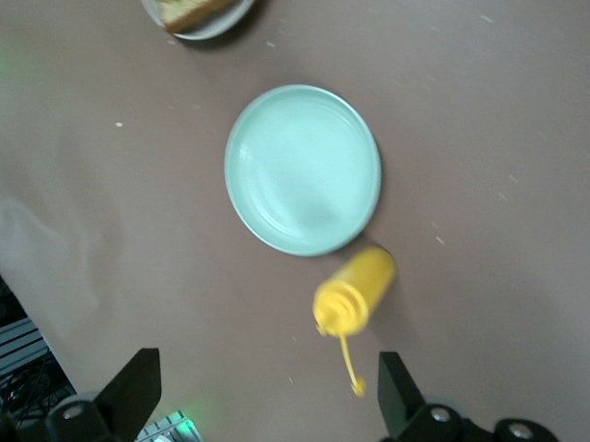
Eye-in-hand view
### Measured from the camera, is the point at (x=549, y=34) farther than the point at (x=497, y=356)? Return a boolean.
false

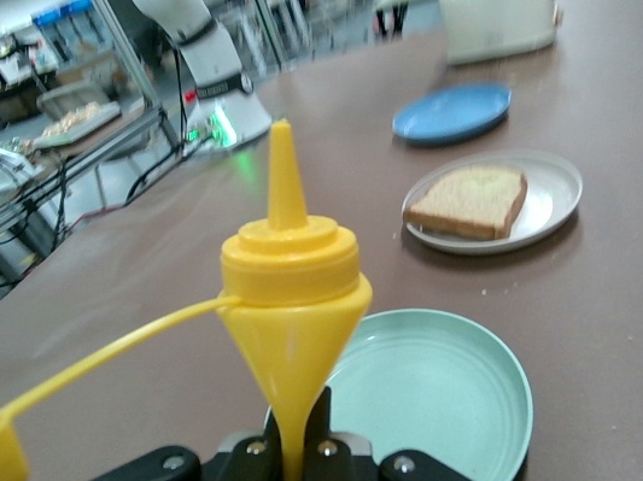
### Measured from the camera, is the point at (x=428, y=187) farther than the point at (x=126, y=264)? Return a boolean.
false

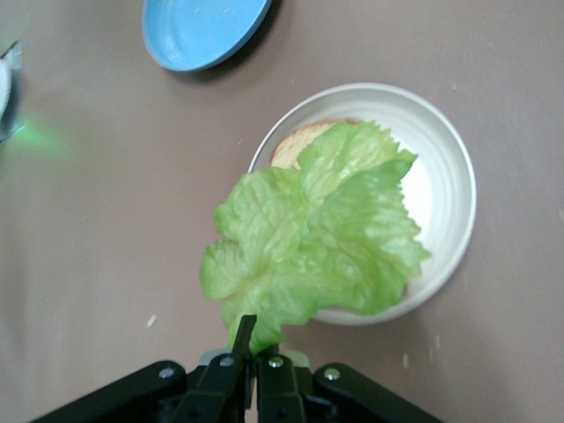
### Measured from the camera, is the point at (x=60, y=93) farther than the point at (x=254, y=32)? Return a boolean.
true

